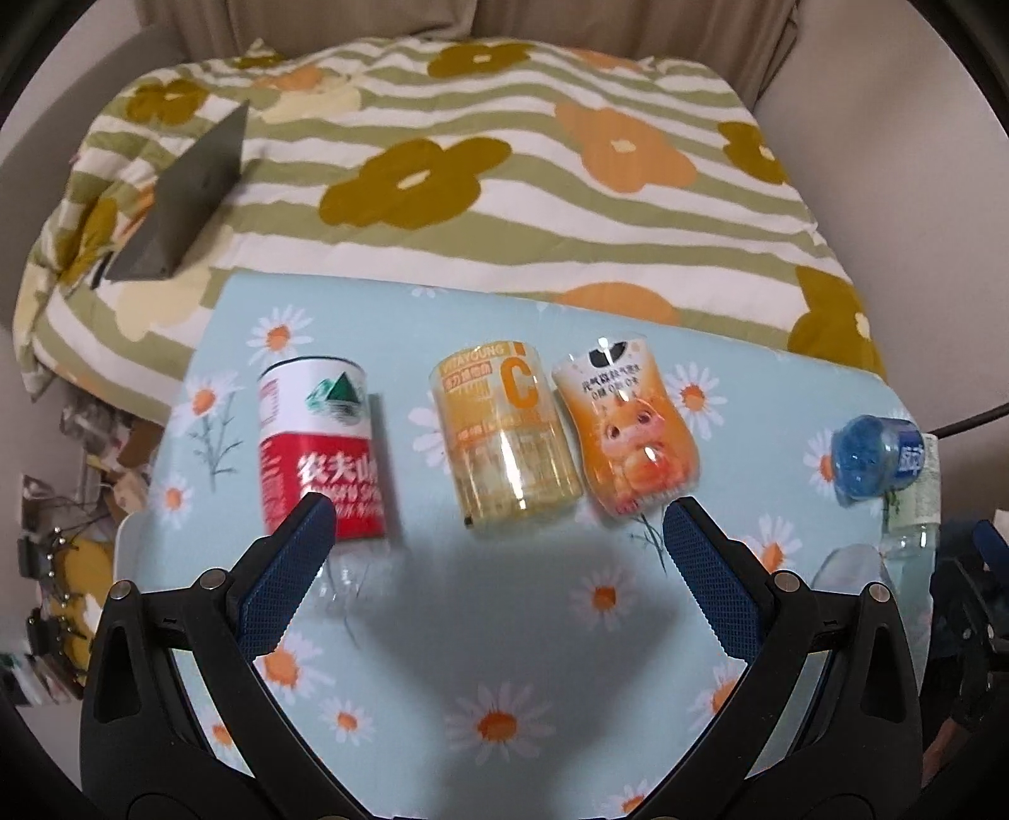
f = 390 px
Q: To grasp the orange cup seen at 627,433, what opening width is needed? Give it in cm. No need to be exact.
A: 5
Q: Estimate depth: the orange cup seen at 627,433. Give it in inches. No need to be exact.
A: 7
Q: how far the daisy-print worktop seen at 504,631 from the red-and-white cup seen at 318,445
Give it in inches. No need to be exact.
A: 5
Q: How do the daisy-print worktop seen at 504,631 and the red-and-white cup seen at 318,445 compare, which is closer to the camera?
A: red-and-white cup
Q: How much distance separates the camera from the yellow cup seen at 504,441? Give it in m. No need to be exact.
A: 0.17
